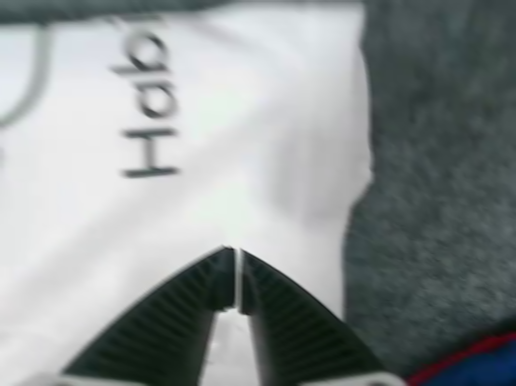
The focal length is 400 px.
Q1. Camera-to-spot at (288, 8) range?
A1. 146 mm

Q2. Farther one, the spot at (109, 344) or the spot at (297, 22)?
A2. the spot at (297, 22)

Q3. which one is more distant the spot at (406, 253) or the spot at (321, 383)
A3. the spot at (406, 253)

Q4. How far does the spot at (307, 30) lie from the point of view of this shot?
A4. 147 mm

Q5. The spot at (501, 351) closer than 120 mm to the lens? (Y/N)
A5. N

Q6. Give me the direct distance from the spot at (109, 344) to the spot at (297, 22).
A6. 122 mm

